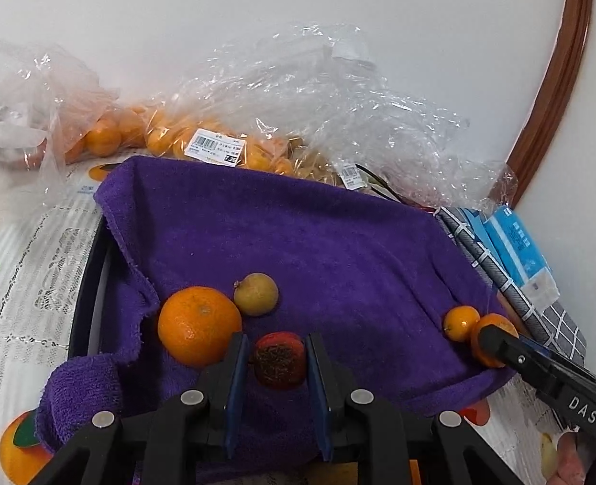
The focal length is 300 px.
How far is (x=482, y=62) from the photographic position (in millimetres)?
396

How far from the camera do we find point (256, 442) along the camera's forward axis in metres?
0.086

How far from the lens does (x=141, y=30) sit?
26.0 centimetres

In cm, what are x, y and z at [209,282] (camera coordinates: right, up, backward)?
(-5.5, -2.5, -17.7)

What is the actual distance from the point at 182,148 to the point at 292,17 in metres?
0.232

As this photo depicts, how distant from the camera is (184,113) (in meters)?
0.295

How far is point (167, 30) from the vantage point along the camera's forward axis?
0.273 meters

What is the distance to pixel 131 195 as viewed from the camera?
0.564ft

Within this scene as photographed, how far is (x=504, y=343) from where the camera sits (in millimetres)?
149

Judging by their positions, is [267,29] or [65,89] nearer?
[65,89]

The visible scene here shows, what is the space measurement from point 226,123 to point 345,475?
32.5cm

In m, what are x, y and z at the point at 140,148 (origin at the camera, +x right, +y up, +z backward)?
(-0.176, 0.111, -0.288)

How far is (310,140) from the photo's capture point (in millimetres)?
350

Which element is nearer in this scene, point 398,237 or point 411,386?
point 411,386

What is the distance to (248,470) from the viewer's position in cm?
9.0

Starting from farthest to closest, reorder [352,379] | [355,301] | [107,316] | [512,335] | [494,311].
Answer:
[494,311] > [355,301] > [512,335] > [107,316] > [352,379]

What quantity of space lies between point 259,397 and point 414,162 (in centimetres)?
41.9

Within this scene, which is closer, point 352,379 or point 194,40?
point 352,379

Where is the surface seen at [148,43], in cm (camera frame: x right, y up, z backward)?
(-18.1, 25.9, -27.4)

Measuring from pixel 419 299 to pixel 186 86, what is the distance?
0.349 meters

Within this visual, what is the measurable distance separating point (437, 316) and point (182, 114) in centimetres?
33.4

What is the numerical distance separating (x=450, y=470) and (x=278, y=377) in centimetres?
7.4

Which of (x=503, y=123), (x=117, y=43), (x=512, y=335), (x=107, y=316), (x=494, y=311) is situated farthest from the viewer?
(x=503, y=123)
